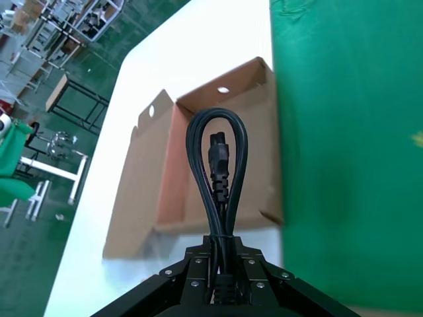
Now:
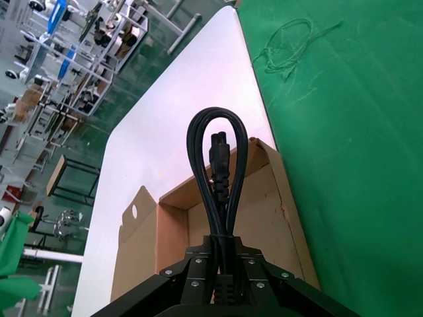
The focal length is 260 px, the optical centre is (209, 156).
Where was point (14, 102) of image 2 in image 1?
[13, 9]
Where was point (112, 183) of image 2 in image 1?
[127, 95]
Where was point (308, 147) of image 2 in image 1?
[296, 74]
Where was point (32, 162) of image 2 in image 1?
[26, 79]
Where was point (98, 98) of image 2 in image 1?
[104, 23]
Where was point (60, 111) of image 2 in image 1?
[62, 30]
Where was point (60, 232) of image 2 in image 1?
[53, 151]
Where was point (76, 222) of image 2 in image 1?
[69, 144]
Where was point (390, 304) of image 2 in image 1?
[318, 164]
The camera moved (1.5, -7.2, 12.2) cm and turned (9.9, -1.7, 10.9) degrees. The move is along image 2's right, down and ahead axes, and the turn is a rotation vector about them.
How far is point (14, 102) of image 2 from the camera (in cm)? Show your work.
In image 1: (13, 9)
Lens distortion: small
With the camera's turn undone = (13, 9) rotated by (-9.9, 1.7, -10.9) degrees = (19, 100)
Parallax in x = 19 − 14 = 5 px, too small to triangulate
Depth ≈ 509.9 cm
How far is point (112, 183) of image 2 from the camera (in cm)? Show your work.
In image 1: (127, 95)
Lens distortion: small
With the camera's turn undone = (127, 95) rotated by (-9.9, 1.7, -10.9) degrees = (131, 156)
Parallax in y = 156 − 183 = -27 px
Pixels from centre = 156 − 156 = 0 px
Depth = (focal length × move down − pixels from centre × move ahead) ÷ parallax = (260 × (-7.2) − 0 × 12.2) ÷ (-27) = (-1872 − 0) ÷ (-27) = -1872 ÷ (-27) = 69.3 cm
